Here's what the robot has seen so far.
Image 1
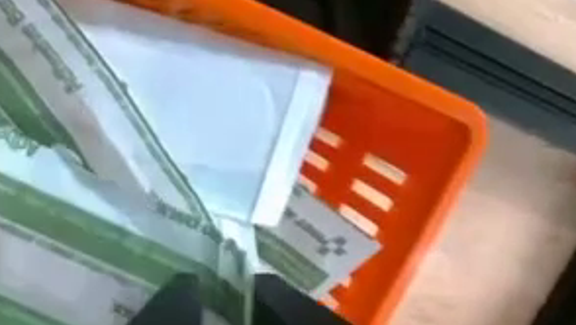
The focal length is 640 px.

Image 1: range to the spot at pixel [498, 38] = 18.5 cm
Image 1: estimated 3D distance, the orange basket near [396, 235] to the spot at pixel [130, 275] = 6.3 cm
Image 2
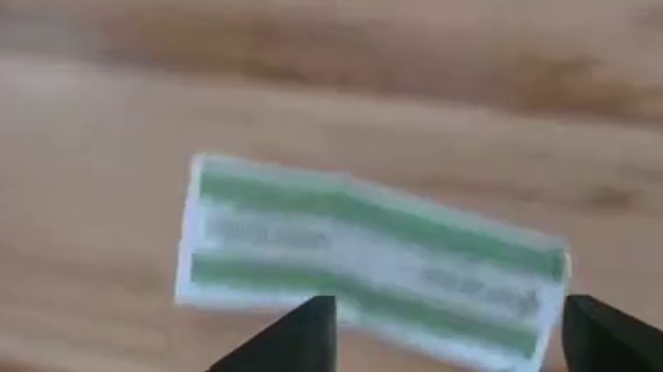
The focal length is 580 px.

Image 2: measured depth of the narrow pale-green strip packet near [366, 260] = 14.0 cm
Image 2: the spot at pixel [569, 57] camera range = 11.5 cm
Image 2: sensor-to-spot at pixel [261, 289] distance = 15.1 cm
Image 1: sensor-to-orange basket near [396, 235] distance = 14.9 cm
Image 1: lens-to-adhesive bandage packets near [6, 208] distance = 10.6 cm
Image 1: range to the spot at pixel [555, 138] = 20.8 cm
